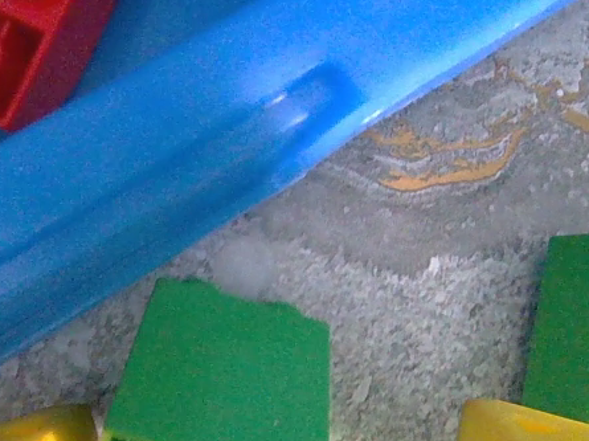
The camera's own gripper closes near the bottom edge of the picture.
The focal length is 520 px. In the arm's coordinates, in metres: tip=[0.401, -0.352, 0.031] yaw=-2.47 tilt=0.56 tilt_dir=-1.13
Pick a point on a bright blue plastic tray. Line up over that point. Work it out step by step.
Bright blue plastic tray: at (265, 37)
Going straight down, the gripper lands at: (274, 432)
Offset right in the picture ≈ -0.007 m
Offset up in the picture ≈ 0.049 m
Picture right, in the arm's axes = (cos(yaw), sin(yaw)) = (cos(-2.47), sin(-2.47)) = (-0.783, -0.622)
Picture up, in the arm's axes = (-sin(yaw), cos(yaw)) = (0.622, -0.783)
Move = offset right · picture right + offset up · picture up = -0.007 · (-0.783, -0.622) + 0.049 · (0.622, -0.783) = (0.036, -0.034) m
New position = tip + move = (0.401, -0.352) + (0.036, -0.034) = (0.437, -0.386) m
Distance to move = √(0.036² + (-0.034)²) = 0.050 m
Lined up before moving (within 0.02 m)? 0.050 ≥ 0.02, so no
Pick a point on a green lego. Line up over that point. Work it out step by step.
Green lego: at (215, 440)
Going straight down, the gripper lands at: (274, 432)
Offset right in the picture ≈ -0.010 m
Offset up in the picture ≈ 0.004 m
Picture right, in the arm's axes = (cos(yaw), sin(yaw)) = (cos(-2.47), sin(-2.47)) = (-0.783, -0.622)
Picture up, in the arm's axes = (-sin(yaw), cos(yaw)) = (0.622, -0.783)
Move = offset right · picture right + offset up · picture up = -0.010 · (-0.783, -0.622) + 0.004 · (0.622, -0.783) = (0.010, 0.003) m
New position = tip + move = (0.401, -0.352) + (0.010, 0.003) = (0.411, -0.349) m
Distance to move = √(0.010² + 0.003²) = 0.010 m
Lined up before moving (within 0.02 m)? 0.010 < 0.02, so yes
